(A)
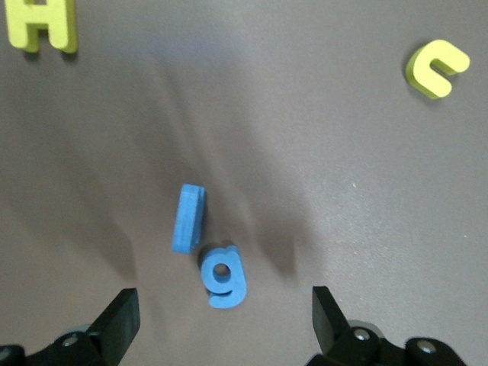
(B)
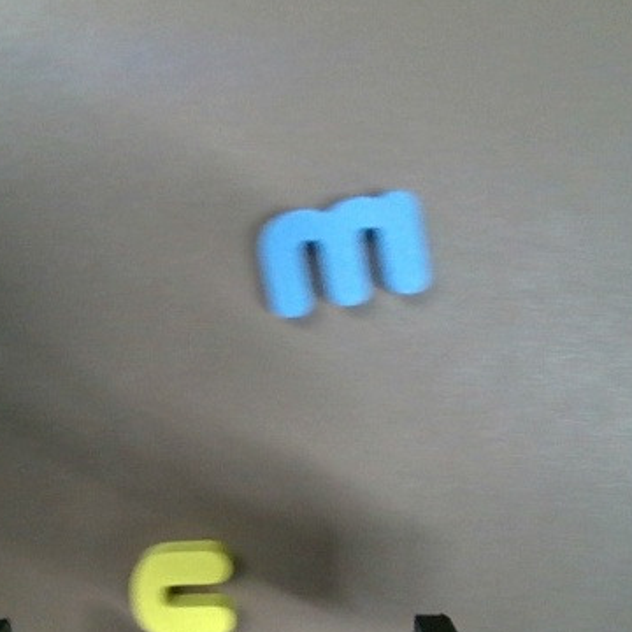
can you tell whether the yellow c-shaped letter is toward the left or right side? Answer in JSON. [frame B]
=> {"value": "left"}
